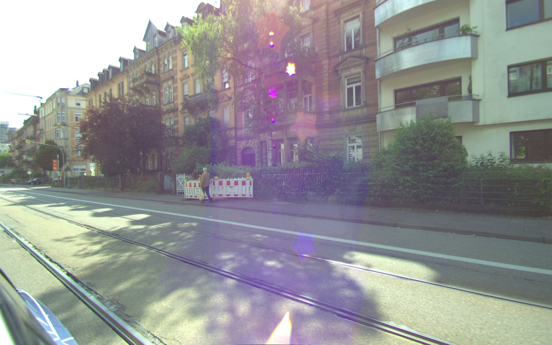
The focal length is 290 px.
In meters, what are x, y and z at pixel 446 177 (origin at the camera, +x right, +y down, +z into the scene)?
(5.74, 0.19, 9.43)

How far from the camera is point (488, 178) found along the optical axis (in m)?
8.78

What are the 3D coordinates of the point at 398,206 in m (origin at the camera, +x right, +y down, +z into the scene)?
(4.60, 1.23, 10.43)

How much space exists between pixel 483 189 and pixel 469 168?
72 cm

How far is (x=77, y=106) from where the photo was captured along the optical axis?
66.0 metres

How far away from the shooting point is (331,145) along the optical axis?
18751 millimetres

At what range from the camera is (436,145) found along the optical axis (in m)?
9.58

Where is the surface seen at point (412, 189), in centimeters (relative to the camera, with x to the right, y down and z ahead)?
(502, 62, 1020)

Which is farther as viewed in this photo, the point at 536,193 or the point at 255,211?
the point at 255,211

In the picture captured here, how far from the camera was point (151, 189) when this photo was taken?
23.0 metres

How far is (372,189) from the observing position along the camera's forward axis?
11454mm

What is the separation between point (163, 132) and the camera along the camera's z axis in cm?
2929

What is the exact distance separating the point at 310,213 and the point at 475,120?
9.70m

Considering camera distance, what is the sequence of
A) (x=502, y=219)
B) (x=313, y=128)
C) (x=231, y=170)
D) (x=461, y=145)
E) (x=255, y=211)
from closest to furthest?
(x=502, y=219) < (x=461, y=145) < (x=255, y=211) < (x=231, y=170) < (x=313, y=128)

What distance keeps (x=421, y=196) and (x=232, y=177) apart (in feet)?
32.3

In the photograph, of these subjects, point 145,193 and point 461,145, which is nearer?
point 461,145

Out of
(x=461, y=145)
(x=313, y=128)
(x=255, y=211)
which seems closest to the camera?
(x=461, y=145)

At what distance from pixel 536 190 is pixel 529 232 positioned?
2710 mm

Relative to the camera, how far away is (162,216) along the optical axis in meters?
10.4

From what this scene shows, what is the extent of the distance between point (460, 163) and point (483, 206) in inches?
55.5

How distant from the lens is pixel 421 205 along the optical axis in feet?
32.7

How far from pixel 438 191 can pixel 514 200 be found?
6.55 ft

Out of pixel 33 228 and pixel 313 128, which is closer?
pixel 33 228
